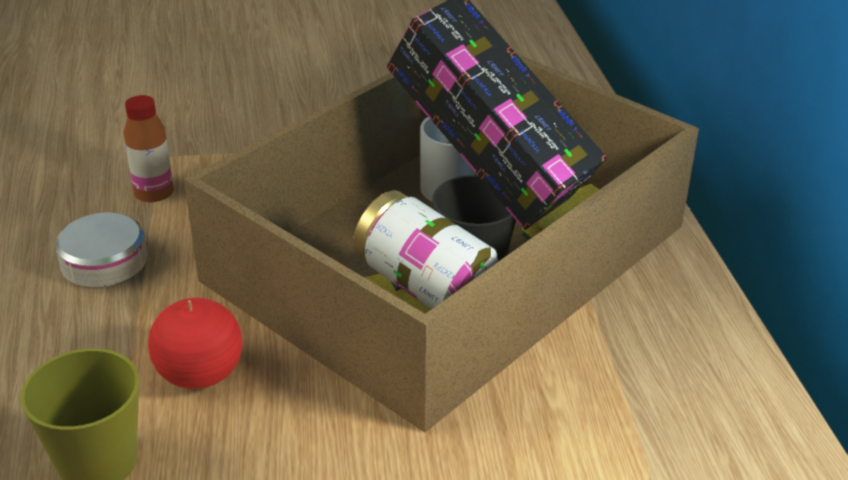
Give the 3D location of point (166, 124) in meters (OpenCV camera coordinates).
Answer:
(-0.304, -0.137, 1.374)

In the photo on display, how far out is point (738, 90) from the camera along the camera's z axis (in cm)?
129.1

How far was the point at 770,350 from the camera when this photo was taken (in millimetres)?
1064

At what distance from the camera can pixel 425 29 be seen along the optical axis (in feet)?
3.449

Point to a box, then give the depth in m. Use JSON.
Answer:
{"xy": [494, 110], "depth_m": 1.036}

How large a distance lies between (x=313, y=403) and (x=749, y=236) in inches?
22.35

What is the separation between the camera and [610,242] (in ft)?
3.607

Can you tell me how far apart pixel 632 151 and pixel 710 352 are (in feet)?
0.804

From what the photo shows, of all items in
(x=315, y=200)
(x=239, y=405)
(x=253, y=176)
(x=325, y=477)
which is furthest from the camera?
(x=315, y=200)

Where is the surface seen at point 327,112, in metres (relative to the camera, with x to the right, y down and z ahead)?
(-0.097, -0.128, 1.166)

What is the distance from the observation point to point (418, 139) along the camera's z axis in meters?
1.303

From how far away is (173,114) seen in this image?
1393 millimetres

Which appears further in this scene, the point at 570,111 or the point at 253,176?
the point at 570,111

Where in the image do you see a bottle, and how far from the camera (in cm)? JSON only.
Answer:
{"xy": [147, 150], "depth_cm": 120.6}

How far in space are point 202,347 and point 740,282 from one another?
0.663 m

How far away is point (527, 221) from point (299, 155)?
0.246m

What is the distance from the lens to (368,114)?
3.991ft

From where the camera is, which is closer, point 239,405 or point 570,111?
point 239,405

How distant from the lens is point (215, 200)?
1.044 meters
